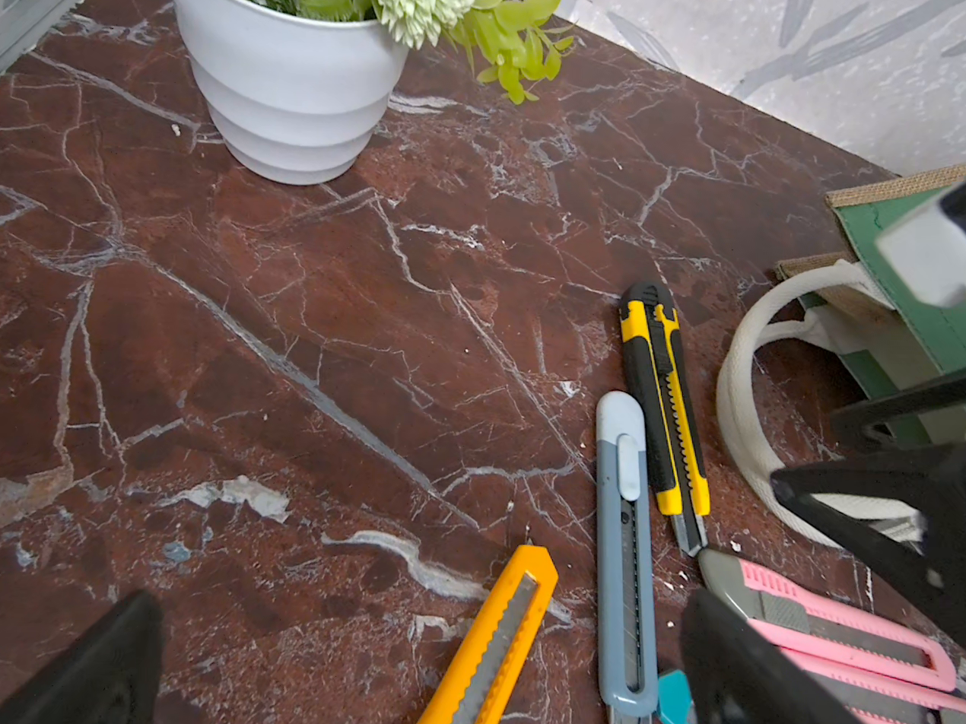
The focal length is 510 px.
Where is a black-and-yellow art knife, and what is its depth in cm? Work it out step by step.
Pixel: (653, 360)
Edge pixels: (642, 282), (685, 552)
Size in the image = sqrt((685 - 642)**2 + (552 - 282)**2) = 273 px
Real size ~ 15.2 cm
Depth = focal length * real size / size in the image = 510 * 15.2 / 273 = 28.4 cm
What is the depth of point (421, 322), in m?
0.299
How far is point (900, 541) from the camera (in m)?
0.207
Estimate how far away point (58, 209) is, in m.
0.270
